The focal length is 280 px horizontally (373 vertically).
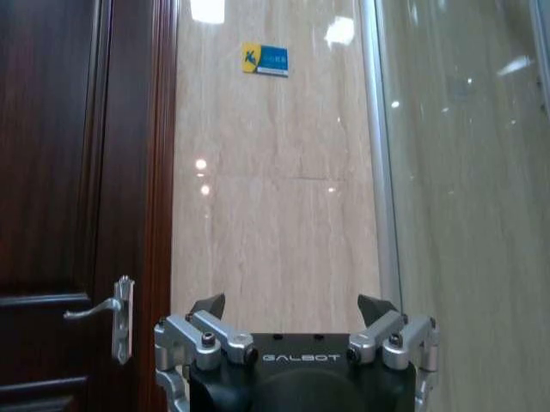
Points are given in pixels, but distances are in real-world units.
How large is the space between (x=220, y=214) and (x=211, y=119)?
0.584 feet

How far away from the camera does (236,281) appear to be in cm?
63.8

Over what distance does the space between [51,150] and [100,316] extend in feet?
1.065

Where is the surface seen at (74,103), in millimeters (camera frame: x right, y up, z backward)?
(-509, 194, -695)

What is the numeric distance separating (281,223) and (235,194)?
4.87 inches

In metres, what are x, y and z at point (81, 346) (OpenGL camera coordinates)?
(-0.453, -0.242, -0.637)

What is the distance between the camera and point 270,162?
0.699m

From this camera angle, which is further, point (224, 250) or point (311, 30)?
point (311, 30)

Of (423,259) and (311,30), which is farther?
(311,30)

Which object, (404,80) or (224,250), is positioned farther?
(404,80)

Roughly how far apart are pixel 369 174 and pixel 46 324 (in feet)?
2.726

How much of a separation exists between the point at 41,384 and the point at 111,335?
0.152 m

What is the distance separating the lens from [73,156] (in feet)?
2.240

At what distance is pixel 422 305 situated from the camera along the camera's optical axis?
62.9cm

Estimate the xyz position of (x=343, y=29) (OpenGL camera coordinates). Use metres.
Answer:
(0.189, 0.383, -0.801)

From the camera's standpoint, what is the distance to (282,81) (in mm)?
741

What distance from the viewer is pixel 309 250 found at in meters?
0.687

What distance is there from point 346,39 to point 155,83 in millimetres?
526

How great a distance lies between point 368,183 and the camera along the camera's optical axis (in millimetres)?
751

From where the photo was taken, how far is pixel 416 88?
821 millimetres

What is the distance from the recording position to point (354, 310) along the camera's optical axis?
0.690m
